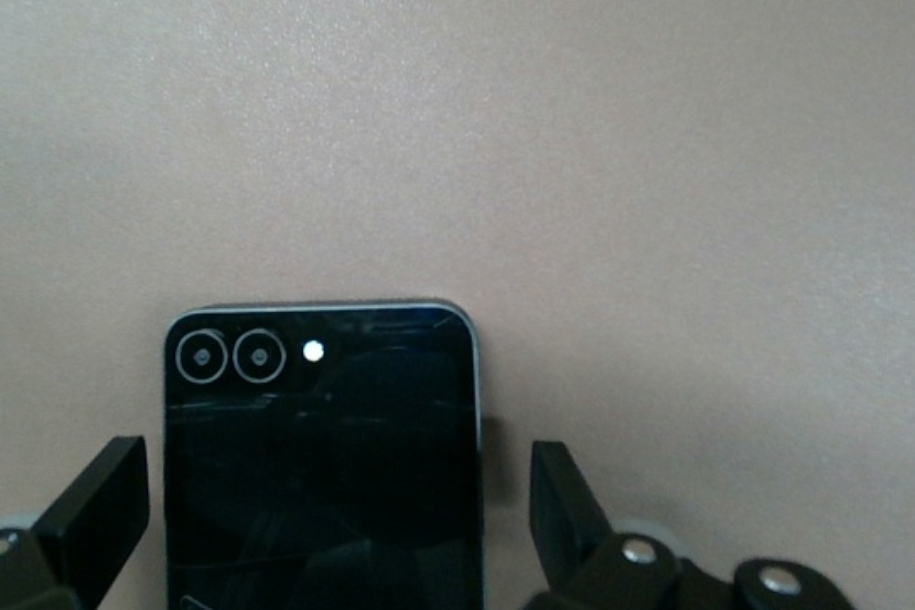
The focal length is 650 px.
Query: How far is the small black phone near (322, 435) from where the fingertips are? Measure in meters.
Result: about 0.020 m
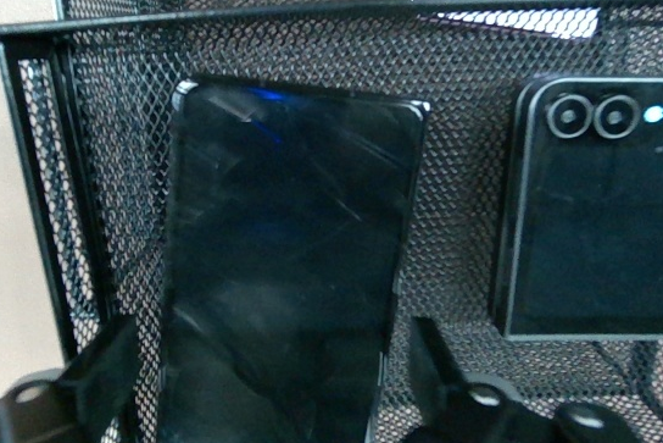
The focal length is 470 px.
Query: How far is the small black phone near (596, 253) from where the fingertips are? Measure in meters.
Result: about 0.105 m
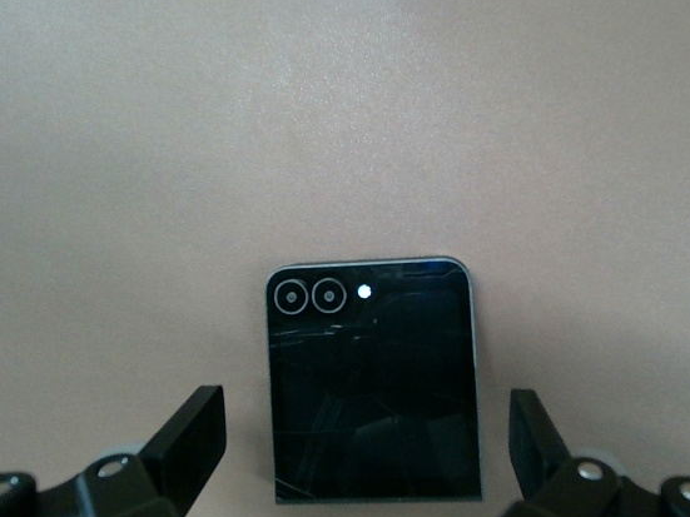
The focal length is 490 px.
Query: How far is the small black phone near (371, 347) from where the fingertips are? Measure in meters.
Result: about 0.018 m
